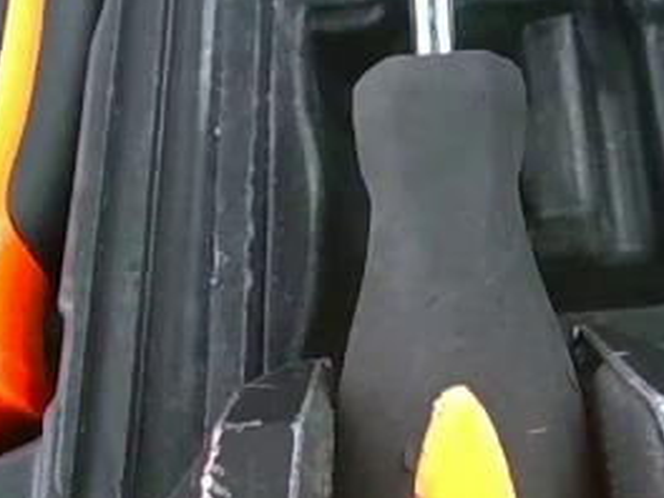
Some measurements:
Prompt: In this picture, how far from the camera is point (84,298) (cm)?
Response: 10.4

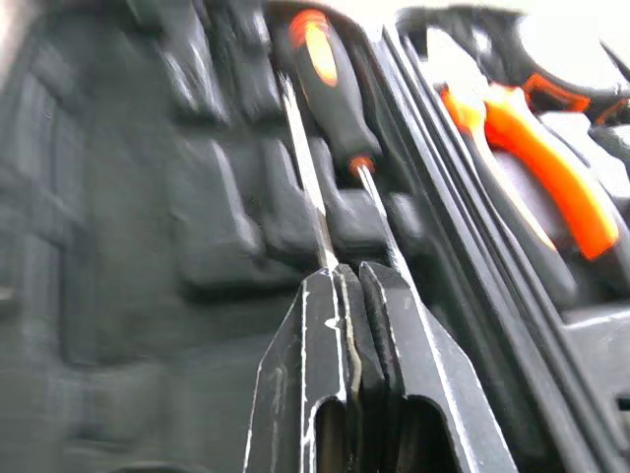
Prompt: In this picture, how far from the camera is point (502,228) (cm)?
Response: 13.1

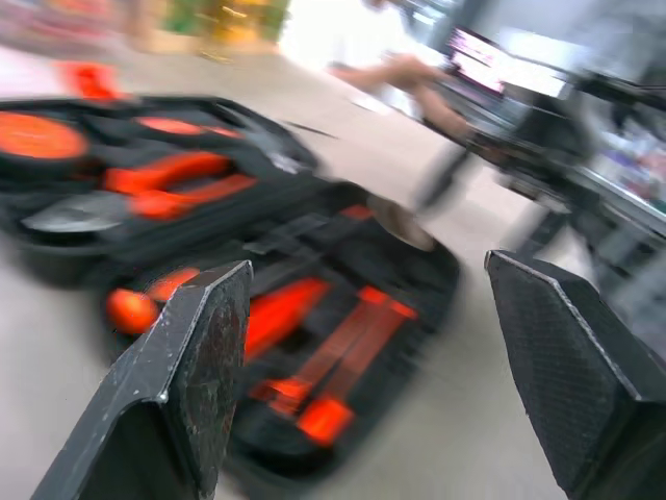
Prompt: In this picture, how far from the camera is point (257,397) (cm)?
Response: 17.6

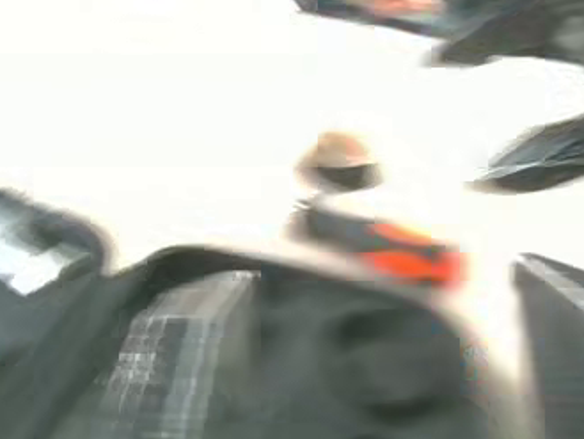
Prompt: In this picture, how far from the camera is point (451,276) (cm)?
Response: 33.9

